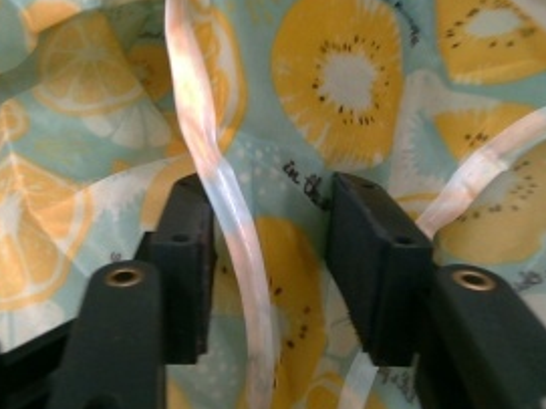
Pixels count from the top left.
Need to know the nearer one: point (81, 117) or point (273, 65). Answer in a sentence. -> Point (273, 65) is closest.
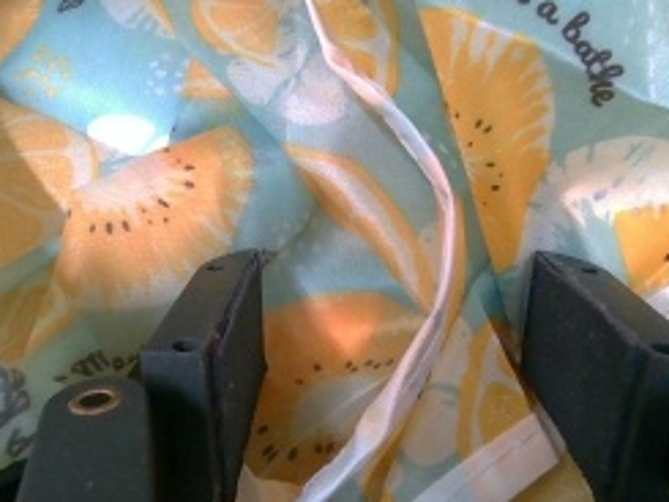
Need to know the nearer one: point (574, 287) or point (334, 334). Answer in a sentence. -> Point (574, 287) is closest.
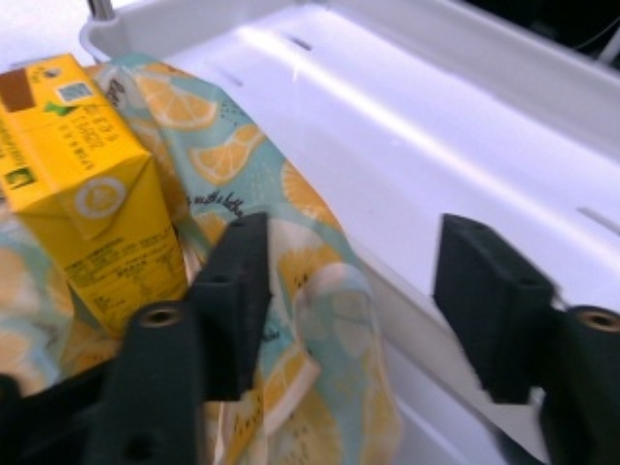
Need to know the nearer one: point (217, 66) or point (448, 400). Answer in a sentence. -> Point (448, 400) is closest.
